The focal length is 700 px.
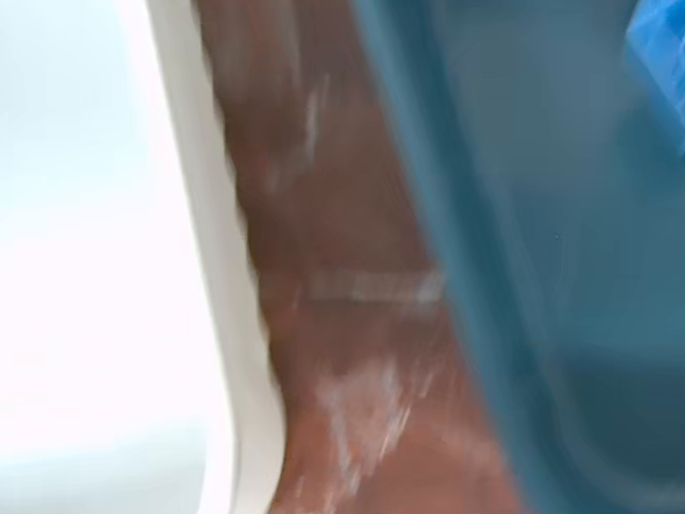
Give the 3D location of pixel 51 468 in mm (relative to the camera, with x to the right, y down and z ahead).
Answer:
(-82, 62, 244)

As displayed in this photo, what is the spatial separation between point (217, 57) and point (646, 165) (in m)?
0.141

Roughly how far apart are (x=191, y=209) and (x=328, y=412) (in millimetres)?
77

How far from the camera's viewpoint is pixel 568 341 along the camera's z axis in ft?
0.680

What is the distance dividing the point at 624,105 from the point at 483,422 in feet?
0.343

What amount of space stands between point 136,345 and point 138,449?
0.097ft

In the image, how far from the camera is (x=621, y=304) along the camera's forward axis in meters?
0.205

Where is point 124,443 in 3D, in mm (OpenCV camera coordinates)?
(-62, 54, 239)

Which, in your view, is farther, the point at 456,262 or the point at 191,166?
the point at 191,166

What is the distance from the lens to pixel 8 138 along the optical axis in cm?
26.8

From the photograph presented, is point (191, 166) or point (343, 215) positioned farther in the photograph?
point (343, 215)

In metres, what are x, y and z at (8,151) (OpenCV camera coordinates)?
(-0.095, -0.027, 0.267)

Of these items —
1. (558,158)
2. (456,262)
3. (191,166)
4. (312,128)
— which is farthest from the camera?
(312,128)

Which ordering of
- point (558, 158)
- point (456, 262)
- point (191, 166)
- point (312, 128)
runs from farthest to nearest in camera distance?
point (312, 128) > point (558, 158) > point (191, 166) > point (456, 262)

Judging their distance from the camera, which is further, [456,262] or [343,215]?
[343,215]

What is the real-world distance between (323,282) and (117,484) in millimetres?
83

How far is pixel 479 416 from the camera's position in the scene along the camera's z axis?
0.214 m

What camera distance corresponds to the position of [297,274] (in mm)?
238

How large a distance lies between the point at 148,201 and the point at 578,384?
0.143m

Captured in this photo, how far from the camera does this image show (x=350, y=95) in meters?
0.245

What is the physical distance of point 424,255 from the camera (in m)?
0.228

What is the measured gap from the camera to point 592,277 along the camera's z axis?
0.209 metres

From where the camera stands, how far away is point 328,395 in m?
0.228
